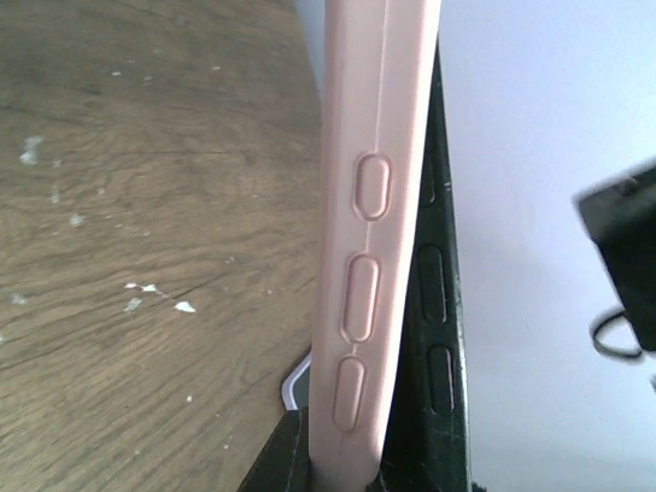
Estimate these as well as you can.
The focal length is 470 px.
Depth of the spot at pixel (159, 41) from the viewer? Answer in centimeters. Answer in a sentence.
It's roughly 41.1cm from the lens.
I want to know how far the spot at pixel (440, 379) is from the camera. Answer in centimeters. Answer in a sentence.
It's roughly 6.9cm from the lens.
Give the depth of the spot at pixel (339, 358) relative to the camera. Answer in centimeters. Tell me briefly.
Around 6.1cm.
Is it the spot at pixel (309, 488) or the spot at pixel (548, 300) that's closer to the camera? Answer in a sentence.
The spot at pixel (309, 488) is closest.
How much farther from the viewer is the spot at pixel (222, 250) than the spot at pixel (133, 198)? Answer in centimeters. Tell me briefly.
Roughly 8.3cm farther from the camera.
